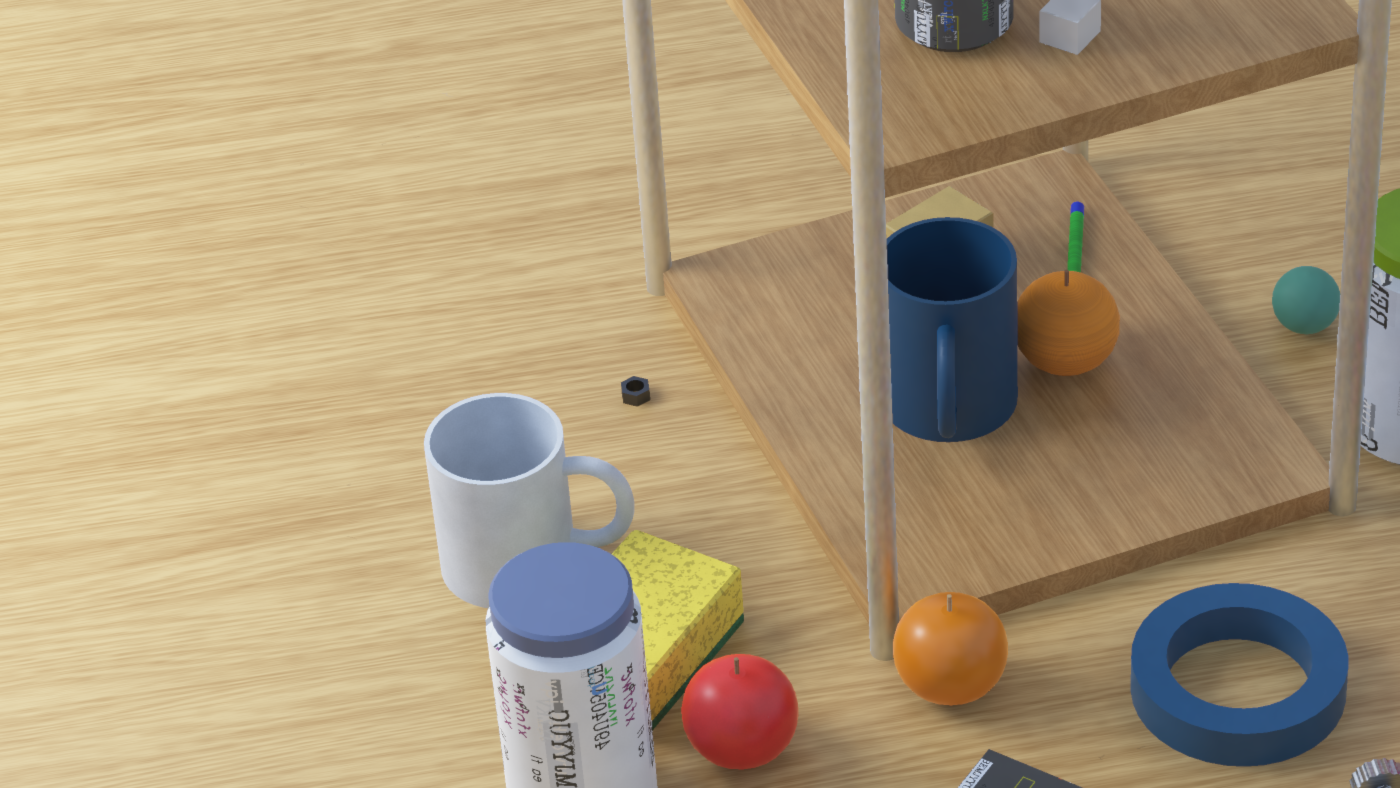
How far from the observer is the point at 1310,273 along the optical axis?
2243 millimetres

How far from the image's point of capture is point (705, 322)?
2.277 metres

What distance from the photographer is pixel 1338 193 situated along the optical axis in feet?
7.756

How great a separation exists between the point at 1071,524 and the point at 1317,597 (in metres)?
0.139

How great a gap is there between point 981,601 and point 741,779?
0.518 ft

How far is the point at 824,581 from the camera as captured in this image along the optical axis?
2127mm

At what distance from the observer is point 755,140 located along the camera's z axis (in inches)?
96.04

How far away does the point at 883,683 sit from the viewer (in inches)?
81.25

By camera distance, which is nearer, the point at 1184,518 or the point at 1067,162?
the point at 1184,518

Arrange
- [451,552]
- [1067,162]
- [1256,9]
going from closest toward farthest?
1. [1256,9]
2. [451,552]
3. [1067,162]

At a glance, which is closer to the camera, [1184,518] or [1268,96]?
[1184,518]

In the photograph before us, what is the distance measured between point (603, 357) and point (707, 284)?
78 mm

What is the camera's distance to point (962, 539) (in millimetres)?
2121

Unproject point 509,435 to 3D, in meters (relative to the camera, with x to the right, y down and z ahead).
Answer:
(-0.105, 0.023, 2.138)

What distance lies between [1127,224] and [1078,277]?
13.5 cm

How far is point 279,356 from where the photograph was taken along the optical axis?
2303 millimetres

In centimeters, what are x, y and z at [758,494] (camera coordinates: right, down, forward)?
(3.3, 5.7, 218.5)
